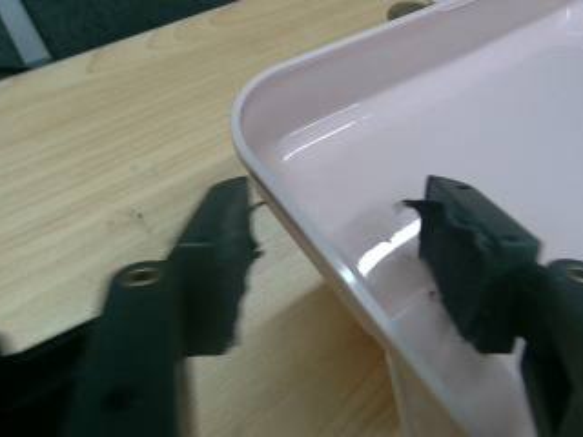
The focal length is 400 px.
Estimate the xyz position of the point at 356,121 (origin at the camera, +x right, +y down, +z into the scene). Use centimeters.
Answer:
(2.2, -3.4, 13.6)

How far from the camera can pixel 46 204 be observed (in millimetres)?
208

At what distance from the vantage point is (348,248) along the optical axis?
0.110 m

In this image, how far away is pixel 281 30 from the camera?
0.287 meters

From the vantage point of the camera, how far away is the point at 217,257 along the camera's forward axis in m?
0.080

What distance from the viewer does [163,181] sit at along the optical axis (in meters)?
0.220

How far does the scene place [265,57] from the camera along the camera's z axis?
0.272m

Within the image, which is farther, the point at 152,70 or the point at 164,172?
the point at 152,70

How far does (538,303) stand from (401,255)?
0.151 feet

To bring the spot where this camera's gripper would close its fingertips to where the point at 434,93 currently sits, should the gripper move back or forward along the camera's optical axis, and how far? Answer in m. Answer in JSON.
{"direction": "forward", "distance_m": 0.039}

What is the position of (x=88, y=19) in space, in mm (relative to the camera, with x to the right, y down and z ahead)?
(-628, -619, 1252)

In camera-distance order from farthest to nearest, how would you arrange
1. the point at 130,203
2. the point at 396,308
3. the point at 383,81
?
the point at 130,203, the point at 383,81, the point at 396,308

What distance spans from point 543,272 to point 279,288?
13.9cm

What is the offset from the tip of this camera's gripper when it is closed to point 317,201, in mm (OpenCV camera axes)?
(-2, -1, 11)

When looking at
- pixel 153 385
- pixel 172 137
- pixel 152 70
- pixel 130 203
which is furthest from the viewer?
pixel 152 70

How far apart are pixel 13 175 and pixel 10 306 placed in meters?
0.073

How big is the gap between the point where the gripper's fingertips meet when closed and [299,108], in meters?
0.032

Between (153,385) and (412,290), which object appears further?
(412,290)

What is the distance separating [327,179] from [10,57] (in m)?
1.378

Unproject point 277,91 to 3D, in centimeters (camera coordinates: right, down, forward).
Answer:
(-0.4, -3.5, 10.8)

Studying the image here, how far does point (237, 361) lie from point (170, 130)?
0.455 feet

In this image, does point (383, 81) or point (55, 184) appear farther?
point (55, 184)

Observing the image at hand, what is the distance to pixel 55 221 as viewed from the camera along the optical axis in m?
0.204

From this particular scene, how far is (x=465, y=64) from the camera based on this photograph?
0.505 ft

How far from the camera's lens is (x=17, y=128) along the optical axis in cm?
23.0

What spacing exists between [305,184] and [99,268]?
0.125 meters

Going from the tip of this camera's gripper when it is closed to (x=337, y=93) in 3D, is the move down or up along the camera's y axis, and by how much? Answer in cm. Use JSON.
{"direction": "up", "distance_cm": 3.5}
